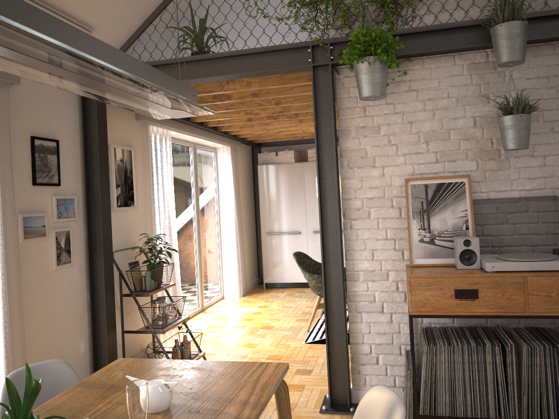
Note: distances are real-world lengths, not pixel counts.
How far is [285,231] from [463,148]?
15.6 feet

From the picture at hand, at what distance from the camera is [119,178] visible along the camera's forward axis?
13.9 feet

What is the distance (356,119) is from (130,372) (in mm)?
2159

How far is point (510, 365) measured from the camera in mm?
2702

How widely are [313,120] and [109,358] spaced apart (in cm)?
366

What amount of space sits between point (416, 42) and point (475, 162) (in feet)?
2.92

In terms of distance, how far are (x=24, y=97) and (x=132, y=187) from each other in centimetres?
141

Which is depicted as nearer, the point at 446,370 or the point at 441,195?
the point at 446,370

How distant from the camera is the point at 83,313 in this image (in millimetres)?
3697

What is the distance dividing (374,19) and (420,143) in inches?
35.7

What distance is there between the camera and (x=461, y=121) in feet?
10.5

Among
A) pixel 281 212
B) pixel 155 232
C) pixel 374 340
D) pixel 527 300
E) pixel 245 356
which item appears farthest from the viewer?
pixel 281 212

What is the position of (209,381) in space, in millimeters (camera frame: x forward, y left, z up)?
(1868, 271, -745)

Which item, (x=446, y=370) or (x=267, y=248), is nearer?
(x=446, y=370)

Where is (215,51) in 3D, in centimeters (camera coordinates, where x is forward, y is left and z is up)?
(483, 64, 138)

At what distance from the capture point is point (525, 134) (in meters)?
2.88

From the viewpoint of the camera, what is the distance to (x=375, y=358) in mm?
3307

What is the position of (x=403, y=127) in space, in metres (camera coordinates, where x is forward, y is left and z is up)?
(3.28, -0.84, 0.42)

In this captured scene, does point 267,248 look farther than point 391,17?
Yes

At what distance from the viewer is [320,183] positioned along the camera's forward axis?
3363 mm

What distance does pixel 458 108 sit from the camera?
10.5ft

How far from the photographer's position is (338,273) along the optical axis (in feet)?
10.9

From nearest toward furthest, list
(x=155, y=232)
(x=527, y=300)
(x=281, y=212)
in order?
(x=527, y=300) < (x=155, y=232) < (x=281, y=212)
